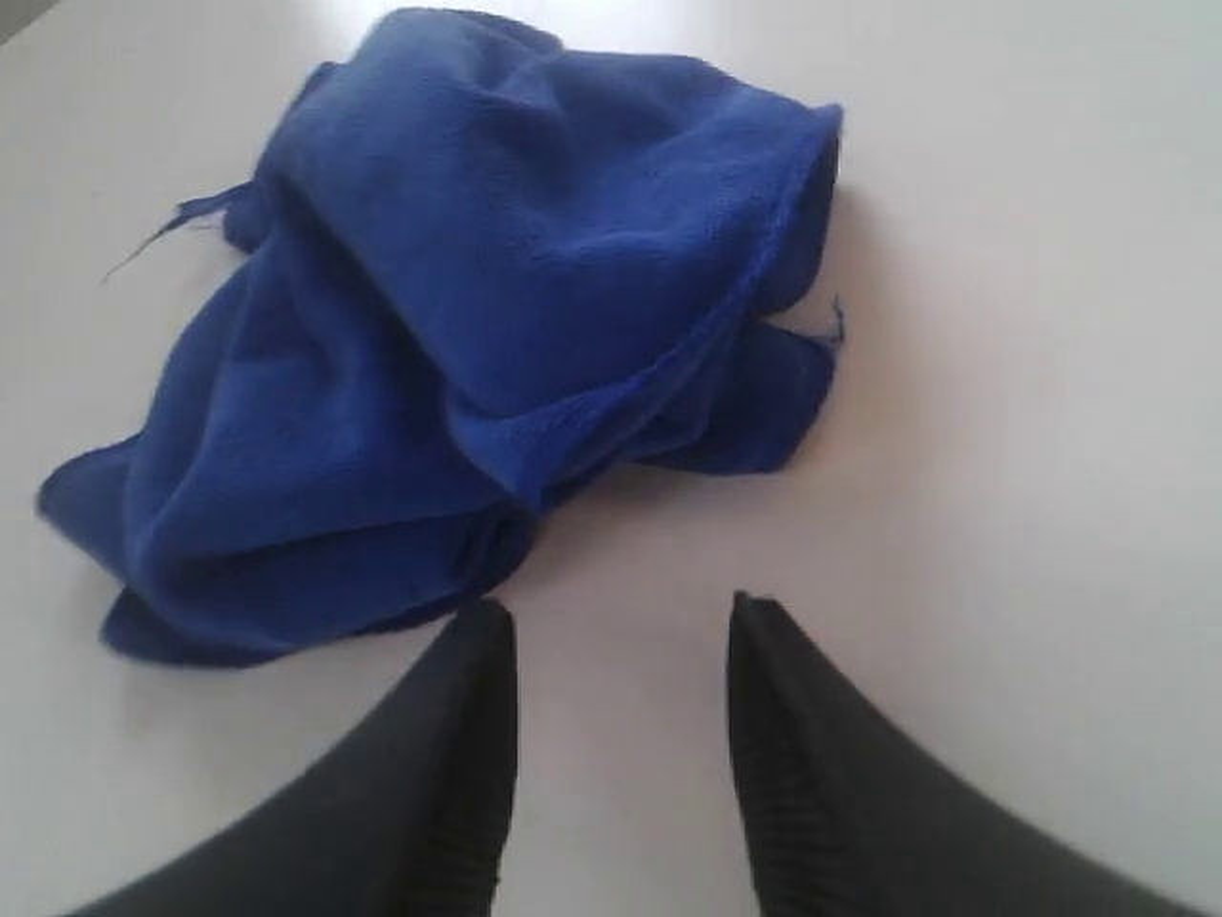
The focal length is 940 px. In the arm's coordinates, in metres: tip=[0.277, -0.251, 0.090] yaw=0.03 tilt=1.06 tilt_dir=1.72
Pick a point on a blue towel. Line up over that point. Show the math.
Blue towel: pixel (524, 247)
Where the gripper would land: (708, 846)
Error right in the picture ≈ -0.019 m
Error up in the picture ≈ 0.094 m
Picture right, in the arm's axes = (cos(yaw), sin(yaw)) = (cos(0.03), sin(0.03)) = (1.000, 0.030)
Picture up, in the arm's axes = (-sin(yaw), cos(yaw)) = (-0.030, 1.000)
Move = error right * picture right + error up * picture up = -0.019 * (1.000, 0.030) + 0.094 * (-0.030, 1.000) = (-0.022, 0.093) m
New position = tip + move = (0.277, -0.251) + (-0.022, 0.093) = (0.255, -0.158) m
Length of the move = sqrt((-0.022)^2 + 0.093^2) = 0.096 m
Already lined up (within 0.02 m)? 0.096 >= 0.02, so no
